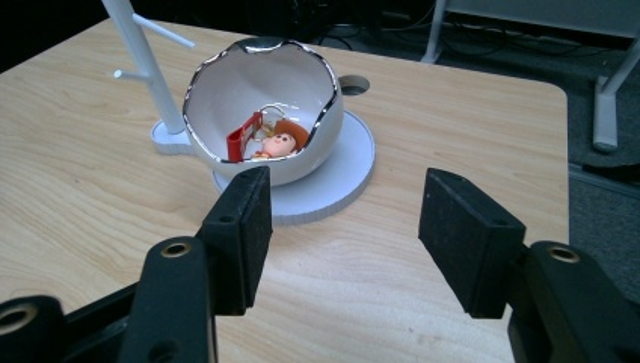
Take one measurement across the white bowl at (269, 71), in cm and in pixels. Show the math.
Physical size ~ 13.3 cm
Opposite edges: (186, 96), (341, 123)
Size in the image = sqrt((341 - 186)**2 + (123 - 96)**2) = 157 px
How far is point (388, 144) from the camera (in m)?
0.353
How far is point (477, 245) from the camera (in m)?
0.075
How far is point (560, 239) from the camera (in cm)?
26.6
